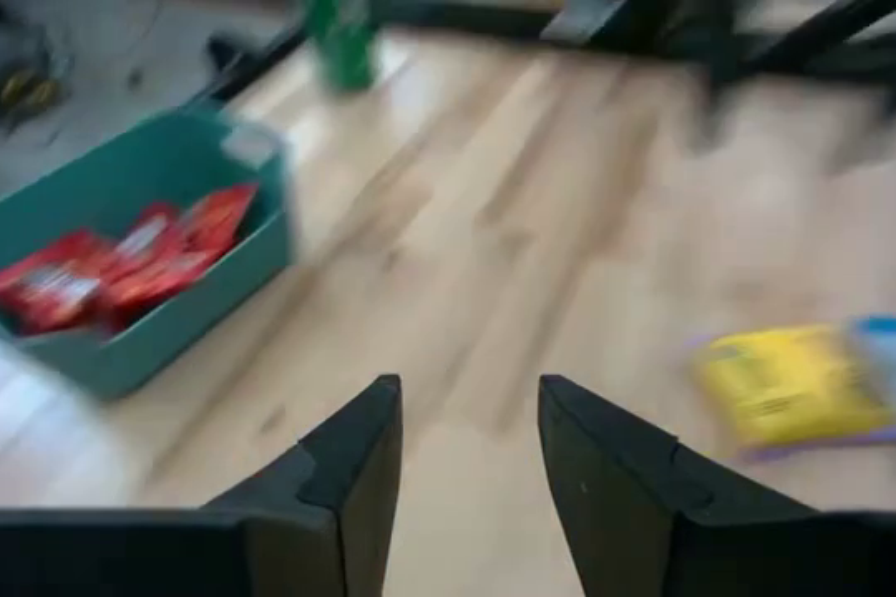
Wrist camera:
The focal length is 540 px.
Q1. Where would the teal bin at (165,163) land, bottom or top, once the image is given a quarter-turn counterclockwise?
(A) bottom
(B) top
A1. A

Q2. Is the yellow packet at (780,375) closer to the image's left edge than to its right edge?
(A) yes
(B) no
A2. B

